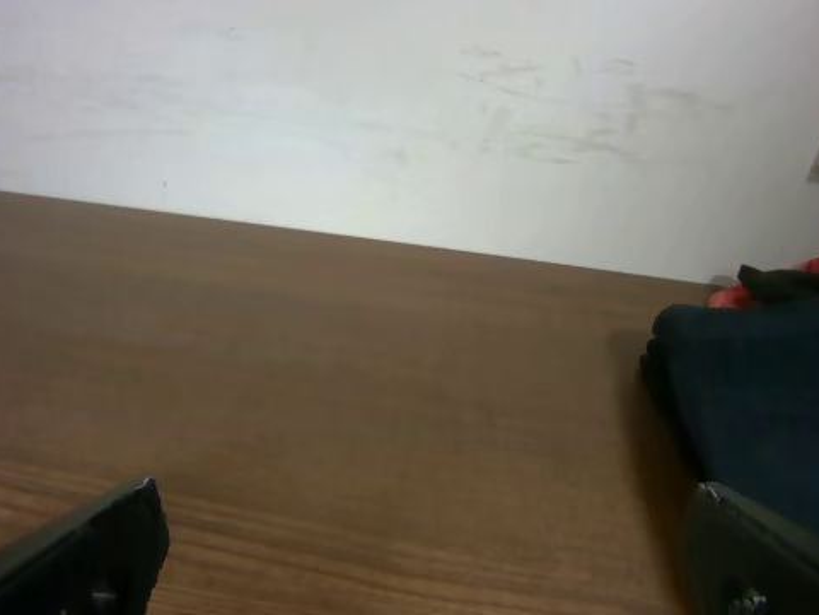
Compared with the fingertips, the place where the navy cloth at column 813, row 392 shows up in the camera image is higher.
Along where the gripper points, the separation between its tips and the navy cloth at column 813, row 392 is 237 millimeters.
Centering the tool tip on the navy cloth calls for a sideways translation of 256 millimeters right.
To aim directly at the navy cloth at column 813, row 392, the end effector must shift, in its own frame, down.
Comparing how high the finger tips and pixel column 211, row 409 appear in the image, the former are lower.
